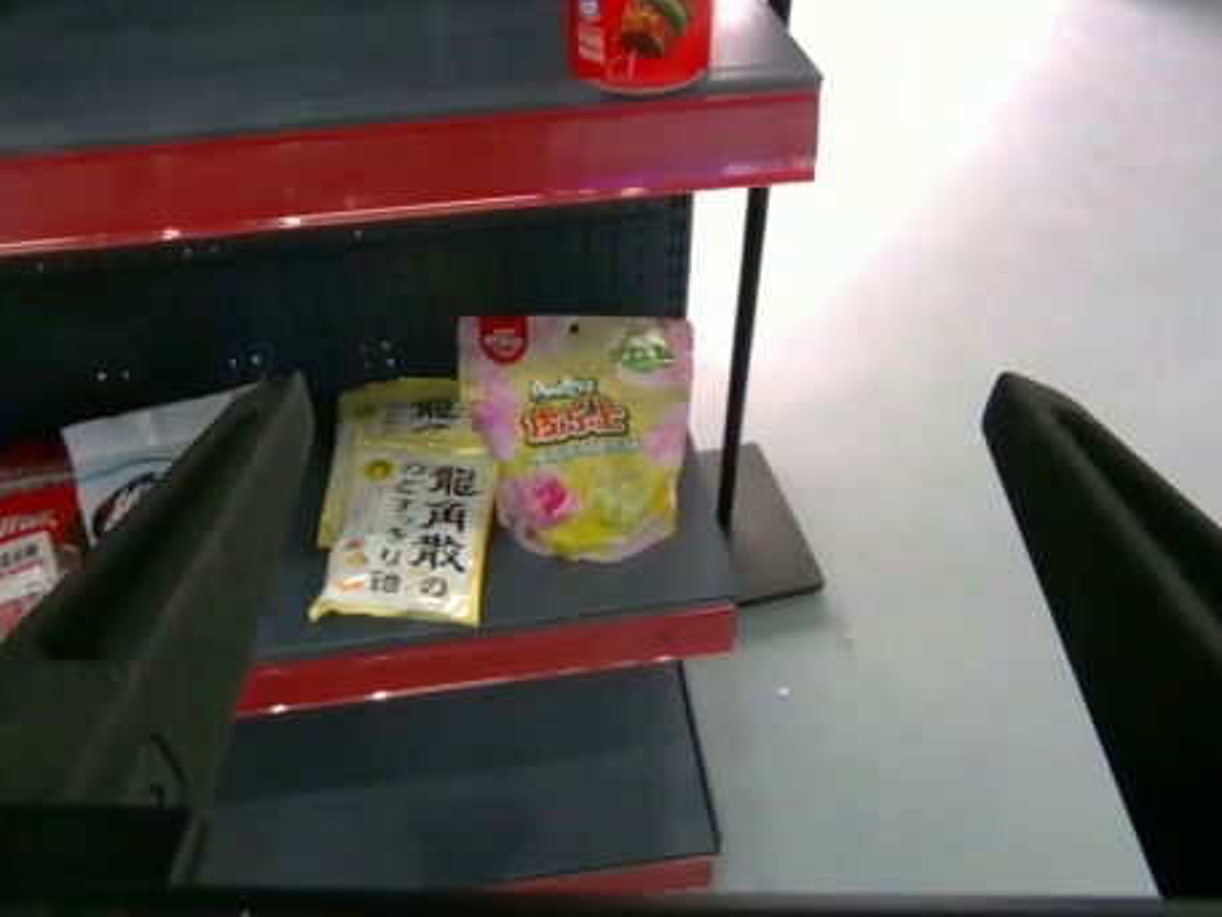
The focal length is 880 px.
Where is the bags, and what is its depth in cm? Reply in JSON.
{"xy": [580, 435], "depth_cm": 65.7}
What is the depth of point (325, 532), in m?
0.74
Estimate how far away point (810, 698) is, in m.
1.19
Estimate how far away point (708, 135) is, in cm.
38.7
